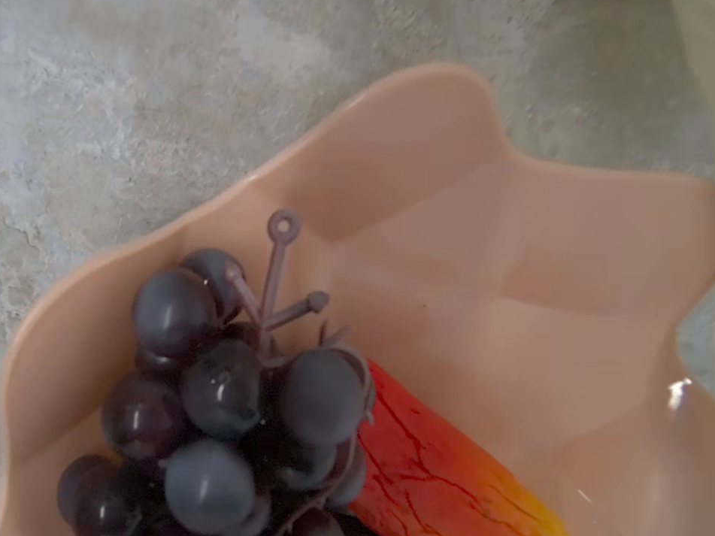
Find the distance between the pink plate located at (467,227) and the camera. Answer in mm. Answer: Looks like 177 mm.
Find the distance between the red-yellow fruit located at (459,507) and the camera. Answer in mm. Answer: Looks like 176 mm.
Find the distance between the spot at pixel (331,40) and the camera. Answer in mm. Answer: Looks like 186 mm.
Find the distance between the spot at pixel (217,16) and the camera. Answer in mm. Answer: Looks like 164 mm.
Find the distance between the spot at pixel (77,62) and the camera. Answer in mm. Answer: Looks like 142 mm.
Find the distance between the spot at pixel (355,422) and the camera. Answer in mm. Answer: Looks like 105 mm.
